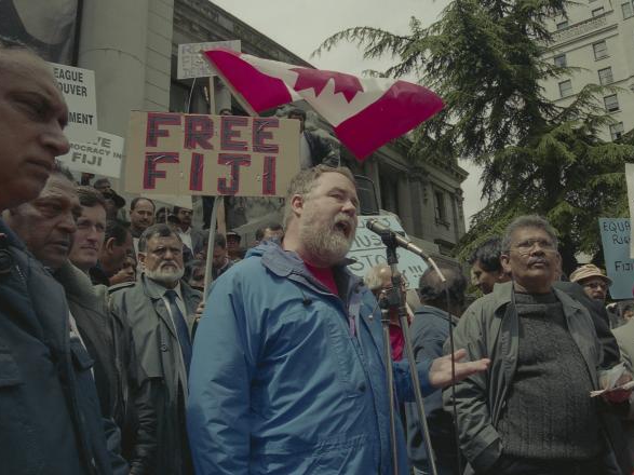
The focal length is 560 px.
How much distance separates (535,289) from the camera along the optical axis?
3122mm

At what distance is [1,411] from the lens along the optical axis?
1054 mm

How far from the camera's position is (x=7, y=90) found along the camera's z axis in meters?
1.30

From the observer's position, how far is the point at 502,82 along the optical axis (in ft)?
45.2

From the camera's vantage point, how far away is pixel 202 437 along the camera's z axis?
191 centimetres

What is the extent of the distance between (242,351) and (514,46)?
44.9 feet

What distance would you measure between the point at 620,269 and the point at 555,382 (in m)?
4.74

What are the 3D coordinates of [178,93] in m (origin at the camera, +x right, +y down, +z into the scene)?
(-3.41, -3.56, 14.01)

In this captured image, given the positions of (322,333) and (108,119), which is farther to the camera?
(108,119)

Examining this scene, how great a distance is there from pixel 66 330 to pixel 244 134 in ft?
9.95

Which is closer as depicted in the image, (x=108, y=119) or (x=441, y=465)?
(x=441, y=465)

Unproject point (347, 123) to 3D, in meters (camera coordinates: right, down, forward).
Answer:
(0.27, -1.00, 4.94)

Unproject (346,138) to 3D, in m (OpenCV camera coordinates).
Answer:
(0.26, -0.86, 4.90)

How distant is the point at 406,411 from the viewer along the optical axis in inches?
138

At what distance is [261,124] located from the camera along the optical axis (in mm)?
4298

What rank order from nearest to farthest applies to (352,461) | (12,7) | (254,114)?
(352,461) → (254,114) → (12,7)

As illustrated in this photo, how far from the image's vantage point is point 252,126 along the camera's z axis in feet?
13.9

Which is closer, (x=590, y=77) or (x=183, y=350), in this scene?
(x=183, y=350)

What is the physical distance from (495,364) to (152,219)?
461cm

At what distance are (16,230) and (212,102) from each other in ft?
9.45

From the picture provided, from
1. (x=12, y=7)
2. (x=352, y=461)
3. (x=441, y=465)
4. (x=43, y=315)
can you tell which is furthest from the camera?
(x=12, y=7)

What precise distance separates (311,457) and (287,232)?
3.50 feet

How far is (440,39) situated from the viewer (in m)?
13.4
